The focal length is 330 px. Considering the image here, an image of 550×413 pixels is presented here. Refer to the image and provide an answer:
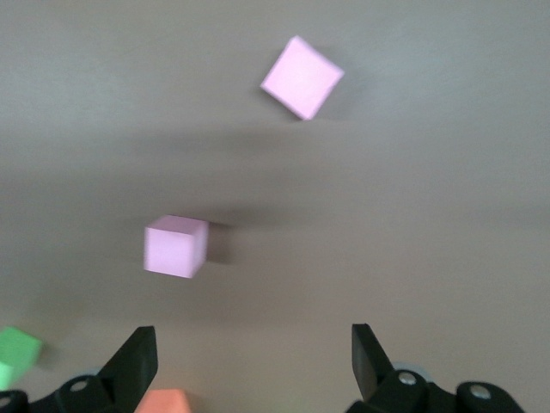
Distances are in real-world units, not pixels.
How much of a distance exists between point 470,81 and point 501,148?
89 mm

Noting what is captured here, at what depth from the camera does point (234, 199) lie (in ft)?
1.51

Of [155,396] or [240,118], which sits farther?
[155,396]

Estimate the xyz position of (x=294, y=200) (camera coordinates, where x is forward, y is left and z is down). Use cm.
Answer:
(44.8, -2.3, -1.0)

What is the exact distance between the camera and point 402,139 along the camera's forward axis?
40.6cm

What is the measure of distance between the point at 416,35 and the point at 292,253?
30.8 centimetres

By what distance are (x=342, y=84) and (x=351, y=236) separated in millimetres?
196

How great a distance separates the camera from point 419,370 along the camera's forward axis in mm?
500

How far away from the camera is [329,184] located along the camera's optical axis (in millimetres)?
436

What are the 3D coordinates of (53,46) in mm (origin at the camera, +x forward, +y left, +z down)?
(425, 288, -209)

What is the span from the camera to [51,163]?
47.7cm

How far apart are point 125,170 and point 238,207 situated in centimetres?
16.8

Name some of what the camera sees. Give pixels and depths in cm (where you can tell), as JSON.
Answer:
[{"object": "orange cube", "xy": [163, 402]}, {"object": "green block", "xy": [17, 351], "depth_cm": 56.5}]

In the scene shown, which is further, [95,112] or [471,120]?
[95,112]

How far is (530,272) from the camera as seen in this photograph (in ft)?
1.43

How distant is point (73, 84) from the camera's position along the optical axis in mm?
437

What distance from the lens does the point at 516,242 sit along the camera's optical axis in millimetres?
426
